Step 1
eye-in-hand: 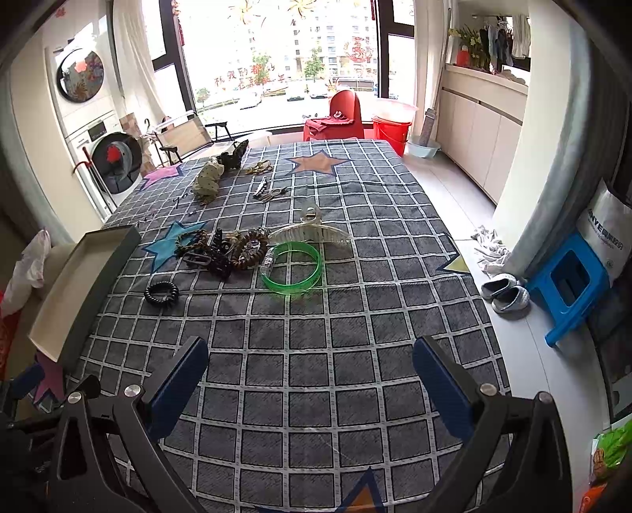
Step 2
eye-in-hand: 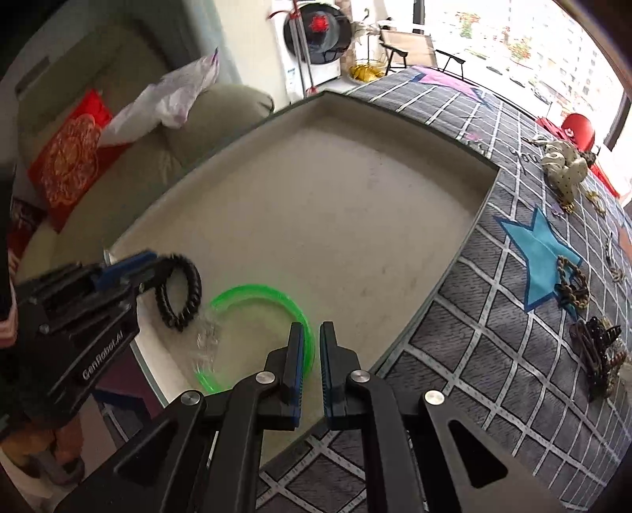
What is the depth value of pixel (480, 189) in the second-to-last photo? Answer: The image puts pixel (480, 189) in the second-to-last photo at a depth of 1407 millimetres.
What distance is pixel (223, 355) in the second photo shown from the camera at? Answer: The range from the camera to pixel (223, 355) in the second photo shown is 141 millimetres.
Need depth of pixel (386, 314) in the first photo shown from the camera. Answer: The camera sees pixel (386, 314) in the first photo shown at a depth of 251 millimetres.
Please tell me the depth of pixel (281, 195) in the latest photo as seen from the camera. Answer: Pixel (281, 195) in the latest photo appears at a camera distance of 193 millimetres.
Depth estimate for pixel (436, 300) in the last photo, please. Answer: The z-distance from the camera to pixel (436, 300) in the last photo is 144 millimetres.
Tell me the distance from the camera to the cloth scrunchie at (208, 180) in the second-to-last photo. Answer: Looking through the camera, the cloth scrunchie at (208, 180) in the second-to-last photo is about 445 millimetres away.
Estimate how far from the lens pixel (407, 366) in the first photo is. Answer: Relative to the camera, pixel (407, 366) in the first photo sits at a depth of 208 millimetres.
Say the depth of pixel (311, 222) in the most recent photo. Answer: In camera coordinates, pixel (311, 222) in the most recent photo has a depth of 178 millimetres.
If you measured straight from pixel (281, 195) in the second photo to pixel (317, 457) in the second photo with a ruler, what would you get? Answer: Measured in 3D, the distance from pixel (281, 195) in the second photo to pixel (317, 457) in the second photo is 191 millimetres.
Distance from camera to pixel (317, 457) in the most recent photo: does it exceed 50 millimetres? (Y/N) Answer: Y.
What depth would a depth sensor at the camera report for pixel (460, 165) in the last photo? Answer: The image puts pixel (460, 165) in the last photo at a depth of 174 millimetres.
